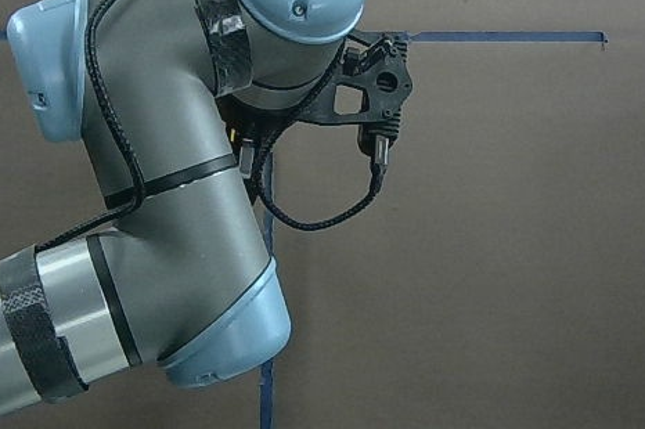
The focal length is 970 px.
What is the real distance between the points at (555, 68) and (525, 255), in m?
0.18
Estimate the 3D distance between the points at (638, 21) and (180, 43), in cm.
55.9
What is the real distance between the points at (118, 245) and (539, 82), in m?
0.51
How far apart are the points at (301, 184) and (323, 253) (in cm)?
6.6
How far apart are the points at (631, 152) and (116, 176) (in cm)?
53.5
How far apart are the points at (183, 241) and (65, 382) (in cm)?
9.3
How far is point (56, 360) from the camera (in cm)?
48.4
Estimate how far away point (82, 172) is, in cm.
85.4
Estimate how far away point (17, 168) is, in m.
0.85
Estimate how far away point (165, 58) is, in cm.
50.2
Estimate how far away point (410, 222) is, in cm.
83.5
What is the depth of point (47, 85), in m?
0.49
